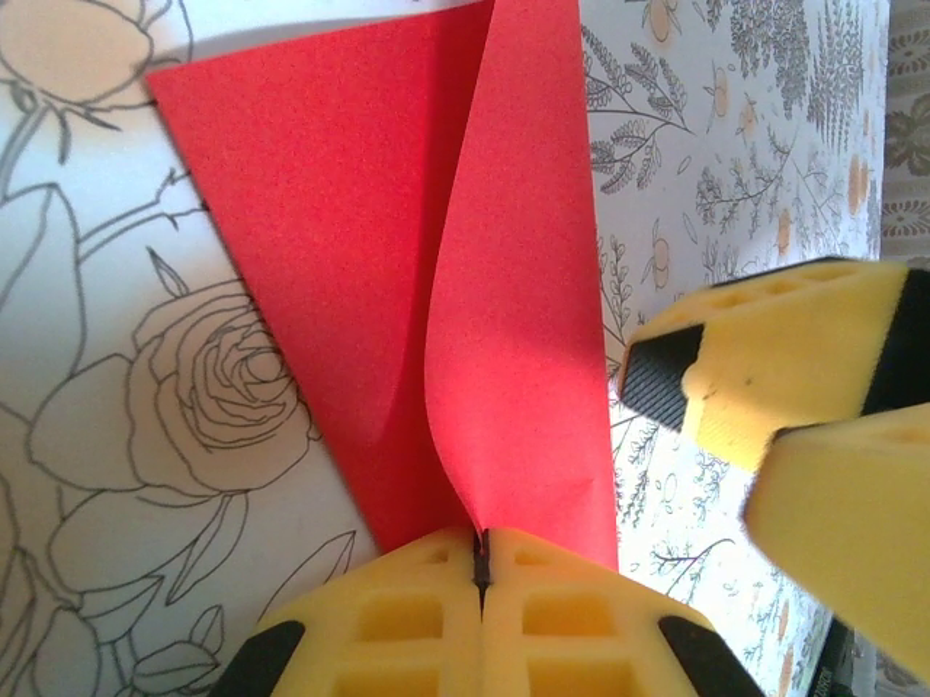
> gripper to the plane @ [435, 289] move?? left right up down fwd back
Answer in a sentence.
The plane @ [435, 289] is 0.7 centimetres to the left, 4.2 centimetres up and 1.4 centimetres forward.
